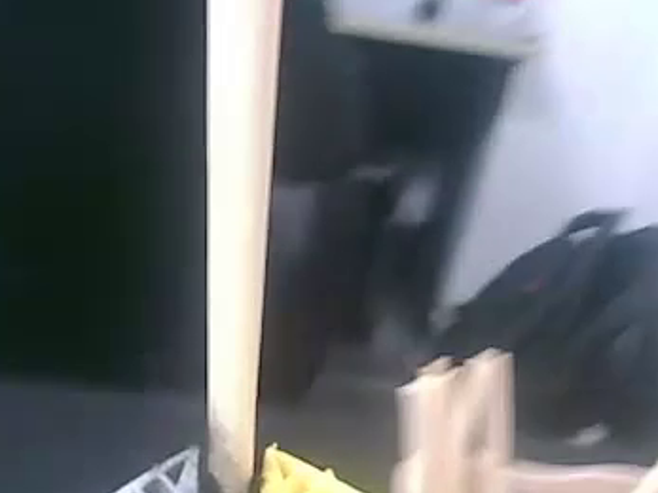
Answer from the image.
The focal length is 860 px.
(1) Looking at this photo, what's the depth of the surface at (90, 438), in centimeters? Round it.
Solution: Around 46 centimeters.
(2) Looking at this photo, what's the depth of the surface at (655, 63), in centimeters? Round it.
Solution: Around 135 centimeters.
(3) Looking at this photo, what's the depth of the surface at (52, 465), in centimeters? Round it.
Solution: Around 44 centimeters.
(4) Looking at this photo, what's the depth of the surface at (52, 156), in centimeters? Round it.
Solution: Around 63 centimeters.
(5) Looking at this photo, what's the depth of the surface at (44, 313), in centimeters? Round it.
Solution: Around 69 centimeters.
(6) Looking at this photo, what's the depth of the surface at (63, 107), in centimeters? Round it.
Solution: Around 61 centimeters.
